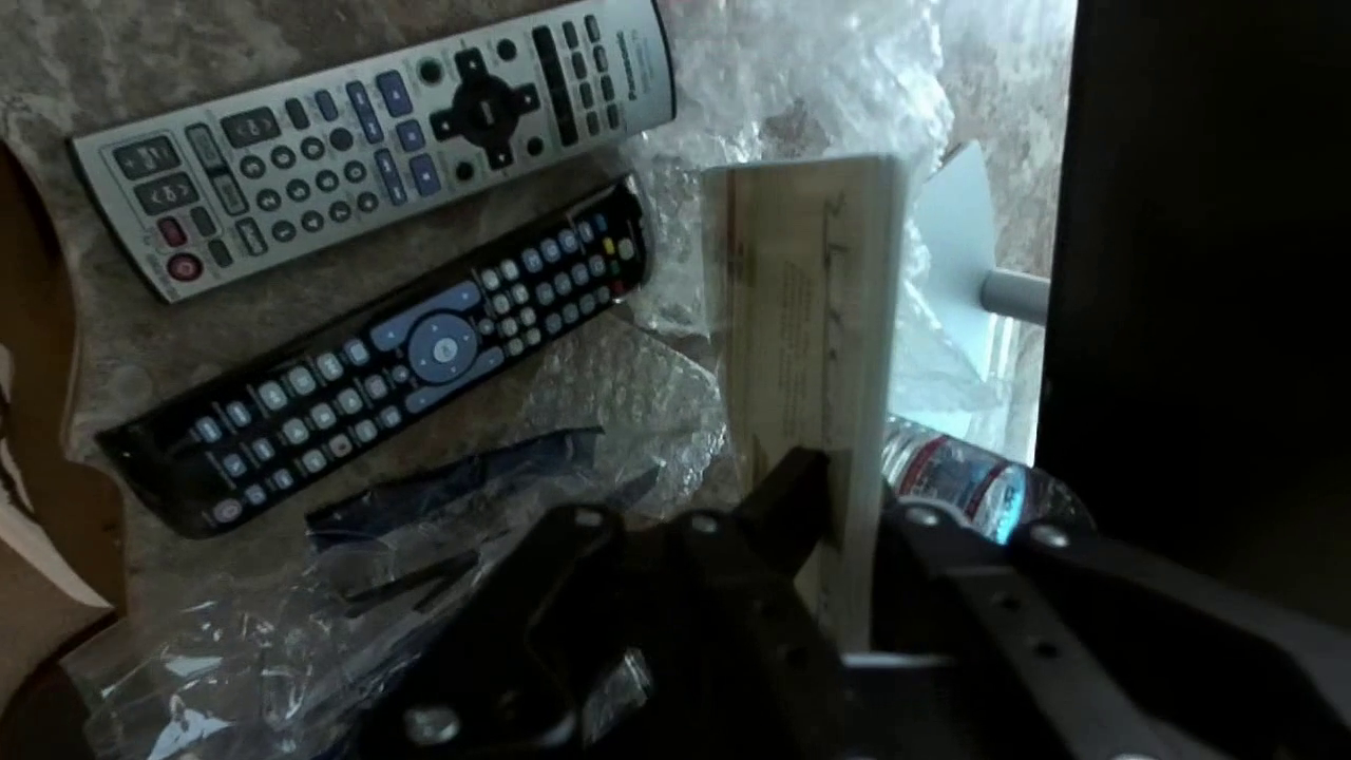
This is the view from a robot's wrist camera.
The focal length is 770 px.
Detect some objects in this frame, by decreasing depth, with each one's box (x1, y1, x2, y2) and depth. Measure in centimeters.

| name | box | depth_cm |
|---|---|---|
| clear plastic bottle | [883, 418, 1092, 544] | 36.3 |
| black monitor | [1036, 0, 1351, 625] | 36.0 |
| clear plastic bag | [63, 429, 664, 760] | 26.5 |
| clear bubble wrap | [64, 0, 979, 760] | 26.5 |
| black remote control | [98, 177, 650, 537] | 23.9 |
| silver remote control | [71, 0, 674, 303] | 22.6 |

